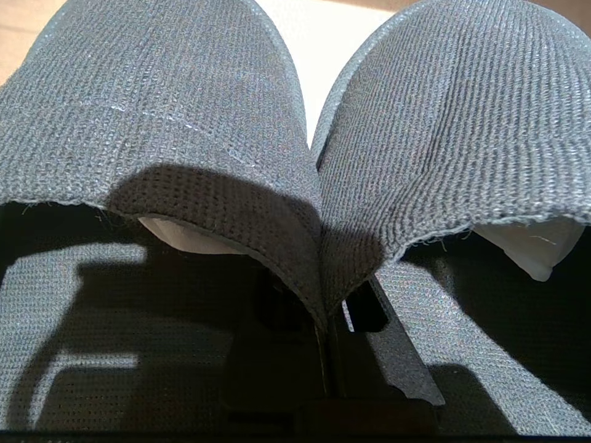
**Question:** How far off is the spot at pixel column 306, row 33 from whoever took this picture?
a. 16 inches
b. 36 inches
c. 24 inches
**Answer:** c. 24 inches

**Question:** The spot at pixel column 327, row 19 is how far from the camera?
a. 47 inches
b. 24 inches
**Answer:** b. 24 inches

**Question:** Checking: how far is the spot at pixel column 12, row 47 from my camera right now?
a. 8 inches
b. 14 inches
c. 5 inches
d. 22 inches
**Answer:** d. 22 inches

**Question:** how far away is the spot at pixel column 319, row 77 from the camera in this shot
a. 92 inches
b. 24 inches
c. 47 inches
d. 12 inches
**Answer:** b. 24 inches

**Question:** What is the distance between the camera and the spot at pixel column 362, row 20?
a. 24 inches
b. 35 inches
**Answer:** a. 24 inches

